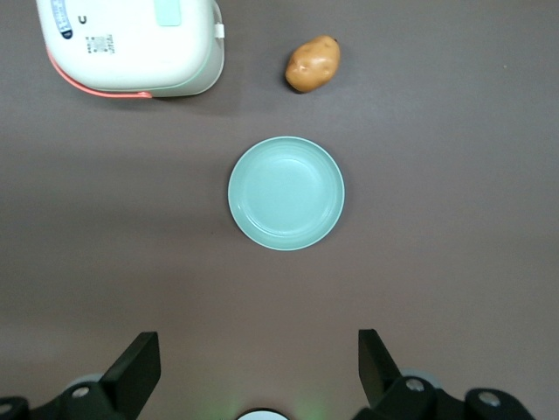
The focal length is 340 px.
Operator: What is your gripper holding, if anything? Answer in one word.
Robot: Nothing
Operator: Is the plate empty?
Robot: Yes, there is nothing on the plate.
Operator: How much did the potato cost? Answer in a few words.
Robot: Can't tell from the photo.
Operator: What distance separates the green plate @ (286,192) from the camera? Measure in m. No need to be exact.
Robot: about 0.59 m
